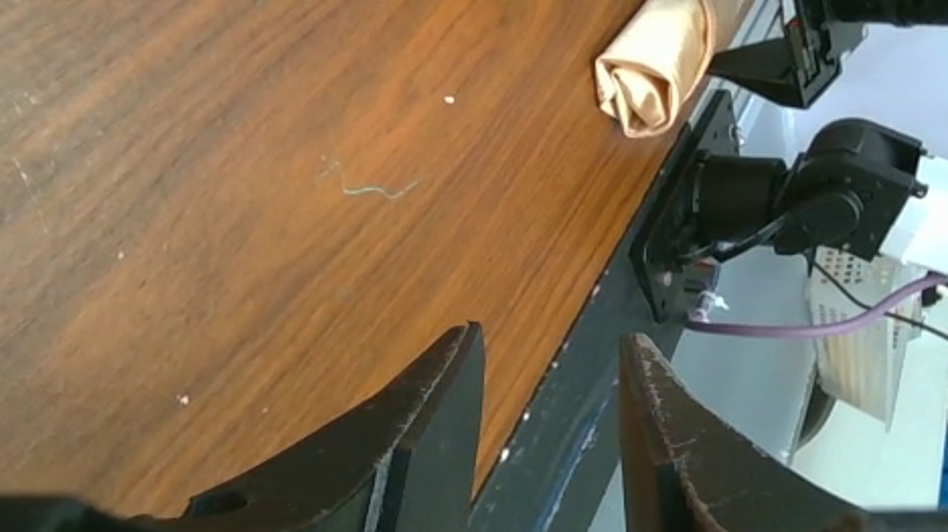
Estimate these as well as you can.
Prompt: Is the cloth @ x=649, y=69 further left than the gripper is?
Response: no

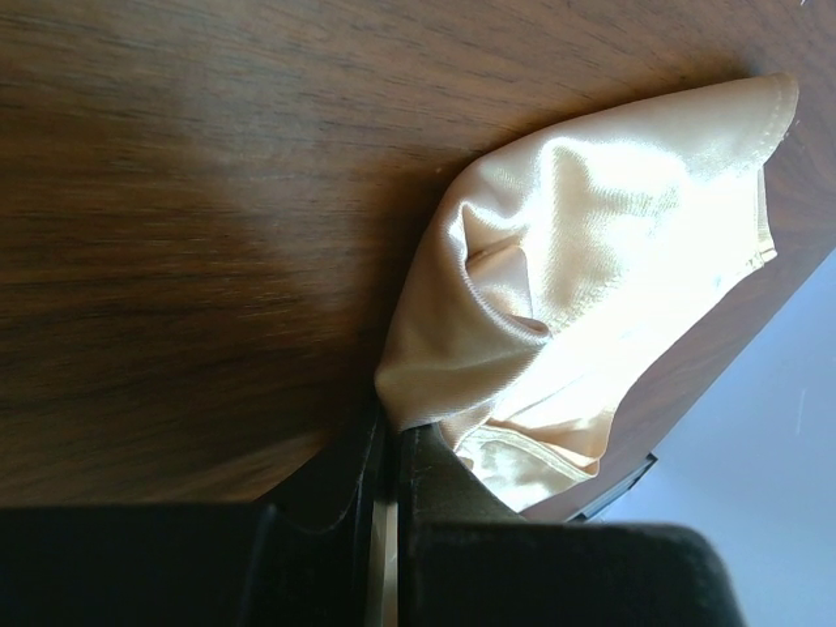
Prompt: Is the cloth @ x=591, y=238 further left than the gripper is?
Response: no

